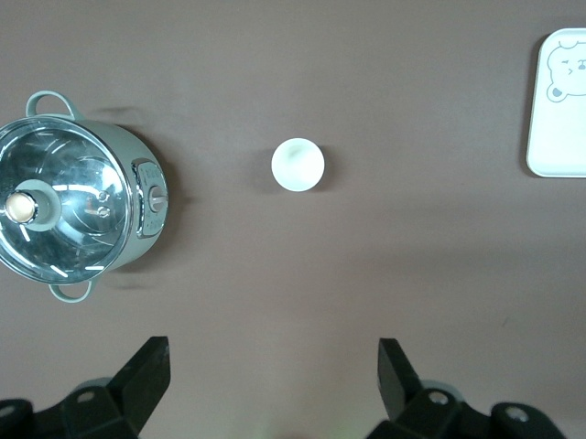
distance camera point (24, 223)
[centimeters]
45.1 cm

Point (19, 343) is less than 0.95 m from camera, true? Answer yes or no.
Yes

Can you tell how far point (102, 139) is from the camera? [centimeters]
48.7 cm

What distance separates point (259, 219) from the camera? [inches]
24.4 in

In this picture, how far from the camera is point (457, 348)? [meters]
0.631 m

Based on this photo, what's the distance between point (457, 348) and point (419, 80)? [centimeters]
46.7 cm

